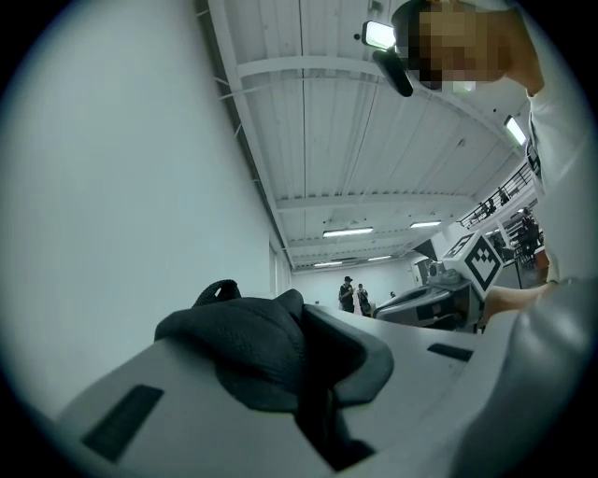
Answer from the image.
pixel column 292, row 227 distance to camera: 3.6 m
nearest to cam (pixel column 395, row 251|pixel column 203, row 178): pixel column 203, row 178
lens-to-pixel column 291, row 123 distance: 1.4 m
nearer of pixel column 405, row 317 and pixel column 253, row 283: pixel column 405, row 317
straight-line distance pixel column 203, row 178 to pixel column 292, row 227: 2.9 m
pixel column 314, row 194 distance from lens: 2.6 m
